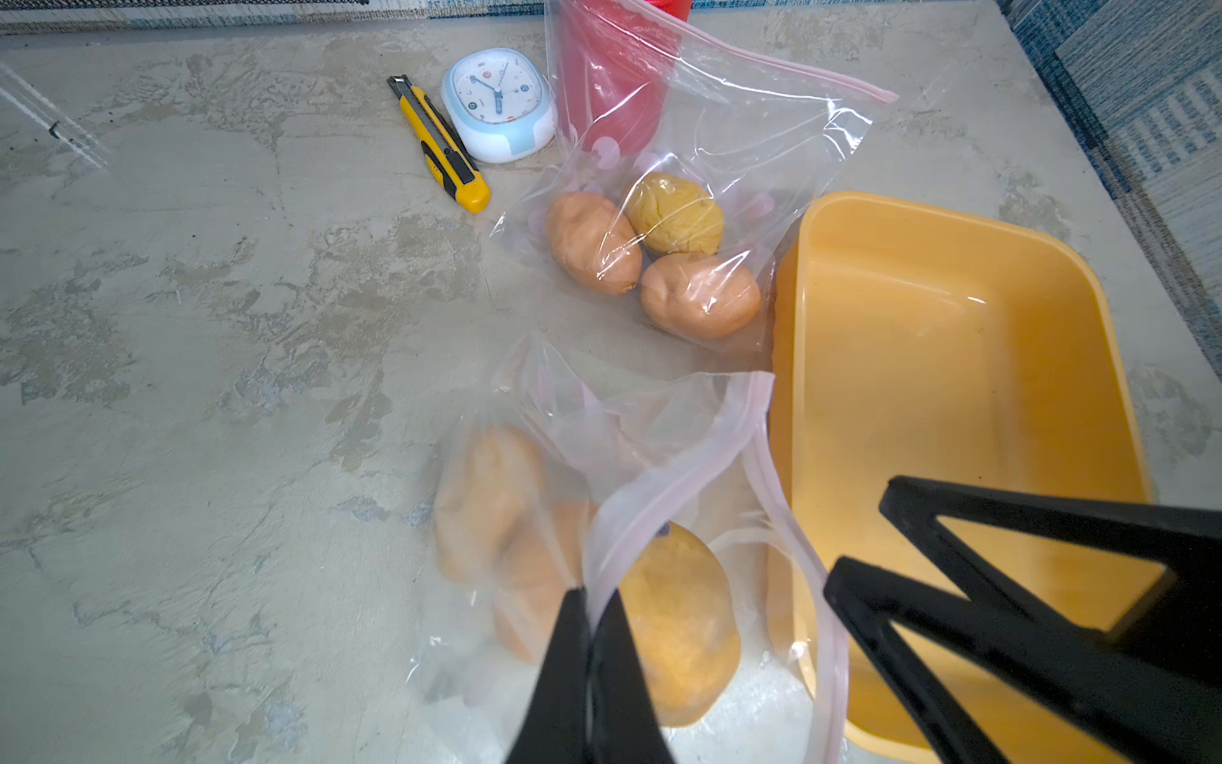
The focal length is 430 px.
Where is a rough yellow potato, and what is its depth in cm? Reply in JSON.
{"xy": [672, 211], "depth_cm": 33.3}
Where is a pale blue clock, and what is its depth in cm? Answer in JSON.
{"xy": [498, 102], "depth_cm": 39.4}
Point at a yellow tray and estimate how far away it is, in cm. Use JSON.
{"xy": [948, 370], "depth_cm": 38.3}
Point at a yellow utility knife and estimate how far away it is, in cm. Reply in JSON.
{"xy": [447, 157], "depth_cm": 38.4}
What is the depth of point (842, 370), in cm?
37.4
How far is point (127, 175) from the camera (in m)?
0.370
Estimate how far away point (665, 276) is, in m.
0.325
